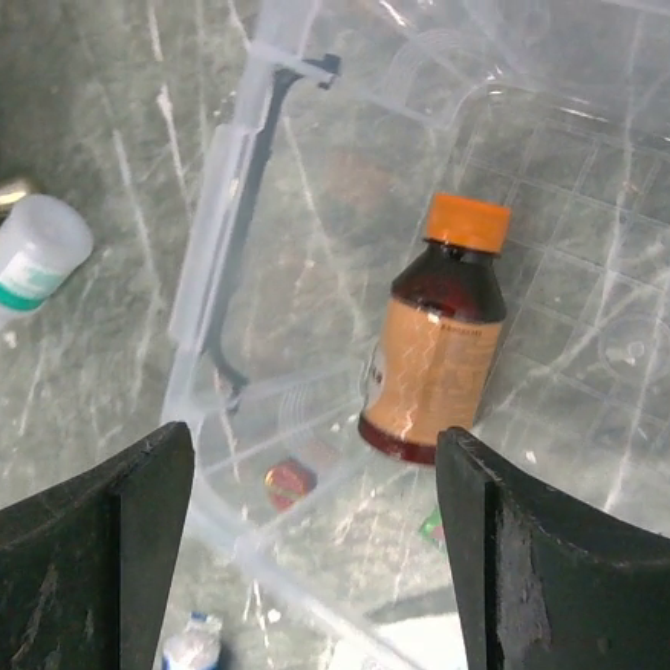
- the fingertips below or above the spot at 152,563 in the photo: above
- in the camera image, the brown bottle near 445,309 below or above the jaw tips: above
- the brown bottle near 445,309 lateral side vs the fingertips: right
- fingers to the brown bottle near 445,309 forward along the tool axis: 67mm
